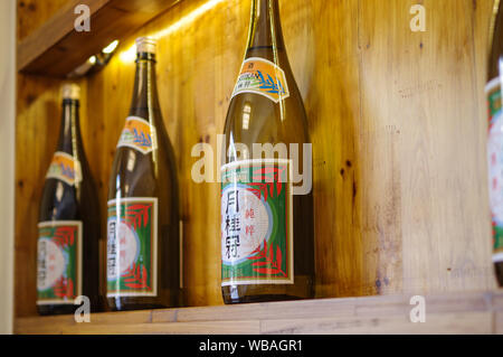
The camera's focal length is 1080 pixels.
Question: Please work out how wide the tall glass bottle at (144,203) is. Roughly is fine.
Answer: 0.1 meters

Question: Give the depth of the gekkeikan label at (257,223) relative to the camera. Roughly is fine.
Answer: Estimated at 1.3 meters.

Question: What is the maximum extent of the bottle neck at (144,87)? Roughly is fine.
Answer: Around 0.1 meters long.

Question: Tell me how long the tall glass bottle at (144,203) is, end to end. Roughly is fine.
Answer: Around 0.4 meters, longest side.

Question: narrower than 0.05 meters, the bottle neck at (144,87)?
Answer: Yes.

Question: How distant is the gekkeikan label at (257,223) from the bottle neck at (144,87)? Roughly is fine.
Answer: 0.5 meters

